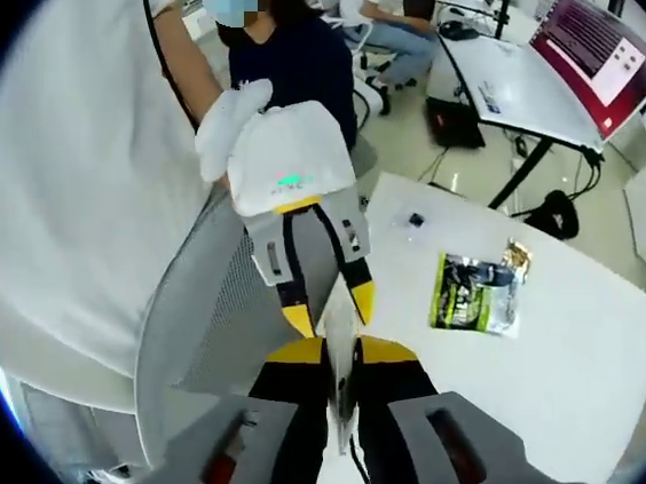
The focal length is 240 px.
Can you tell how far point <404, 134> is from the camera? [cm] Roughly 133.4 centimeters.
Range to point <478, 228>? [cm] It's 33.8 centimeters away.
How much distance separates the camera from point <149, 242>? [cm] 17.9 centimeters, roughly.
